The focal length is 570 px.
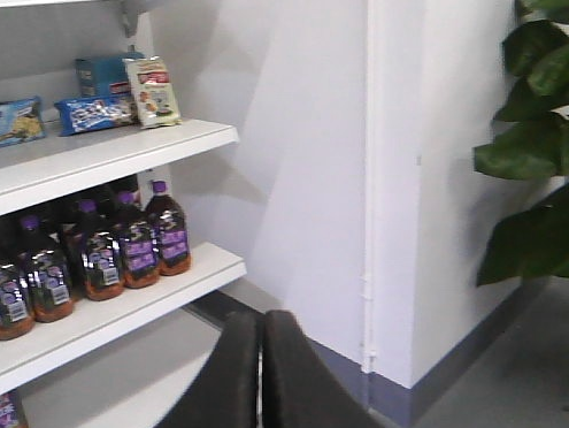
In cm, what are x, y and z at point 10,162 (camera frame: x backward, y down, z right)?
(-101.4, -9.3, -49.7)

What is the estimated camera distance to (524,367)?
157.0 centimetres

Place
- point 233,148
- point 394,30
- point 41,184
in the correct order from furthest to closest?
point 233,148 > point 394,30 > point 41,184

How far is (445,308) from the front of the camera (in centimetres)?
137.6

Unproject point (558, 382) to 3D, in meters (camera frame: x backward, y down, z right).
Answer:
(-1.514, 0.432, 0.698)

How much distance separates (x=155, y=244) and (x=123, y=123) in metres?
0.28

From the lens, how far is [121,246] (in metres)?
1.13

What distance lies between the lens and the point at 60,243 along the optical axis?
3.695 feet

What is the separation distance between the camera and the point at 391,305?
1.29 m

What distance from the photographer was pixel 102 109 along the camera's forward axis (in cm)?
121.0

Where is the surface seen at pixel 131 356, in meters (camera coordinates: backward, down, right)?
(-1.385, 0.349, -0.376)

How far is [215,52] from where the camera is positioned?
143.0cm

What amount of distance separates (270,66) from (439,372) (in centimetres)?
84.8

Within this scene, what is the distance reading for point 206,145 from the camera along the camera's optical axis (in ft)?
3.76

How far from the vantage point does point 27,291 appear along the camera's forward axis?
1034 mm

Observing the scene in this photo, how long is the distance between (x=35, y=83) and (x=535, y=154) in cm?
104.1

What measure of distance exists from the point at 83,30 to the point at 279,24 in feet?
1.46

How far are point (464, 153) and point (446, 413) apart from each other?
634 mm

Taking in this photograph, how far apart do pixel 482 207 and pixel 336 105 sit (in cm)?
45.1

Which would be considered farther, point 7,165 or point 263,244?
point 263,244

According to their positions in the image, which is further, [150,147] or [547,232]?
[547,232]

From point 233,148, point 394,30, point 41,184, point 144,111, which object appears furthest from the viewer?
point 233,148

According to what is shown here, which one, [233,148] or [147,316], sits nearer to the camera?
[147,316]
